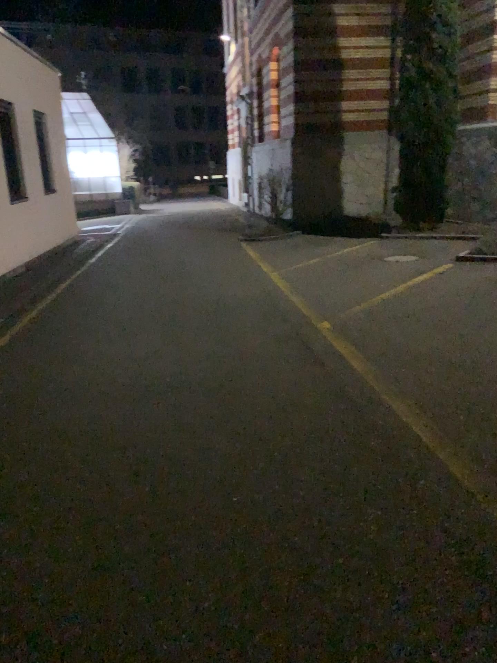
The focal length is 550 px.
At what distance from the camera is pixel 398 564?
2111mm

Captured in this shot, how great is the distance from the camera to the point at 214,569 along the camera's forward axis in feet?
7.08

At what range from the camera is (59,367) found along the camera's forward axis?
4512mm

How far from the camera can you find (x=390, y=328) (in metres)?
4.89

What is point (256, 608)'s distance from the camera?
196 cm

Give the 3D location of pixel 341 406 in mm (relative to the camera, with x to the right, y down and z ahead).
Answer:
(601, 525, 3498)

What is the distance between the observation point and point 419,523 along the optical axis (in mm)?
2334

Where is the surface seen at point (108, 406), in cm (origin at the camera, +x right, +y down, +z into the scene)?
(-94, 56, 373)

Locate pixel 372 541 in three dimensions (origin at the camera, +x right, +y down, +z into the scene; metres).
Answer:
(0.51, 0.89, 2.25)

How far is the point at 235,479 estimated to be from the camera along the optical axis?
2.78m

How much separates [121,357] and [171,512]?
232cm

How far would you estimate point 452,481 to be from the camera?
2.56 m

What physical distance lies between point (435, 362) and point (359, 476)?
1681mm

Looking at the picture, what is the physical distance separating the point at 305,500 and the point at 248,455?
0.52 m

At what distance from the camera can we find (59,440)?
10.7 ft

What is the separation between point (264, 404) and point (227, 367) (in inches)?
29.5

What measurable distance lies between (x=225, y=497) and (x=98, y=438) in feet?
3.42
